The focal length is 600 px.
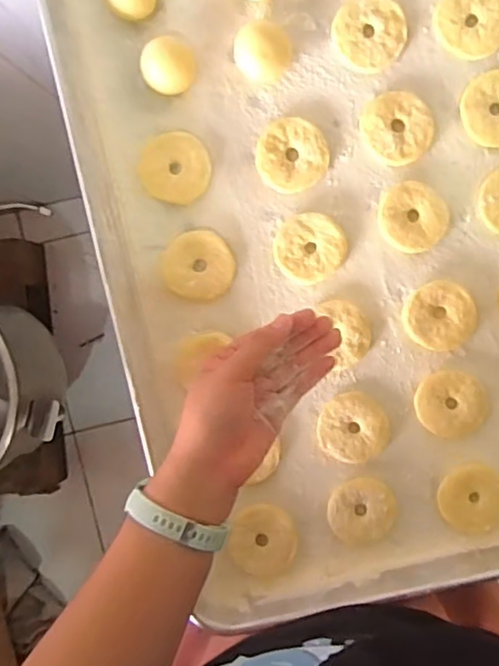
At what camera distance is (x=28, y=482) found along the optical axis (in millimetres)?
1220

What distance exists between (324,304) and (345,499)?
0.550 ft

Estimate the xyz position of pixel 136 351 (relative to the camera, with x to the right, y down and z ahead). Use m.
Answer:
(-0.090, 0.016, 0.516)

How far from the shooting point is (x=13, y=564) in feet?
4.25

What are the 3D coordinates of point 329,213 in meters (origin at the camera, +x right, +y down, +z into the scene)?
(0.071, -0.102, 0.513)

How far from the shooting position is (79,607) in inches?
14.55

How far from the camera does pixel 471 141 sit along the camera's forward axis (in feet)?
1.62

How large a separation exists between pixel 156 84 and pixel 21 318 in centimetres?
64.9

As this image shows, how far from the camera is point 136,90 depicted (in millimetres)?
540

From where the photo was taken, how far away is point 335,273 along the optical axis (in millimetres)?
516

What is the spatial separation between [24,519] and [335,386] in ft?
3.38

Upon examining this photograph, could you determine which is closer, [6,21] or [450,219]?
[450,219]

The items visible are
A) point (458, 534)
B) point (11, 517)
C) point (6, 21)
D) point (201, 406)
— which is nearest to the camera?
point (201, 406)

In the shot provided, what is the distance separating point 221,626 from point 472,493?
23.8 cm

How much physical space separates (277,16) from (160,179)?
0.17 meters

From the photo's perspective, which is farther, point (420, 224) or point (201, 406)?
point (420, 224)

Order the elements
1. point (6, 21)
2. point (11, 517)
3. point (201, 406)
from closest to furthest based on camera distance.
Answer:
point (201, 406), point (6, 21), point (11, 517)

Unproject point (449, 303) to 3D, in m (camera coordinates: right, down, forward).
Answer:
(0.173, -0.025, 0.497)

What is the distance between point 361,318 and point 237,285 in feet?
0.37

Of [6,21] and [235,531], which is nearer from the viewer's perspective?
[235,531]

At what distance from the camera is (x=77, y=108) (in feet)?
1.71

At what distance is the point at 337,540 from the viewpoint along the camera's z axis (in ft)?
1.70

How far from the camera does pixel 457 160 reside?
500mm
